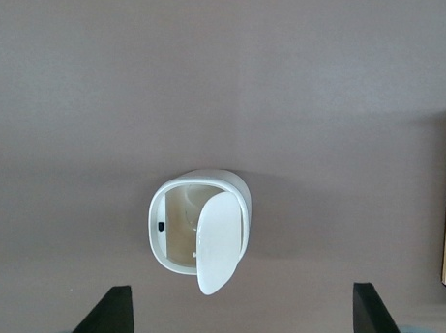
**In order to align with the trash can near (177,222), should the arm translate left or right?**
Left.

**how much further does the gripper need to advance to be level with the trash can near (177,222)
(in millimeters)**
355 millimetres.

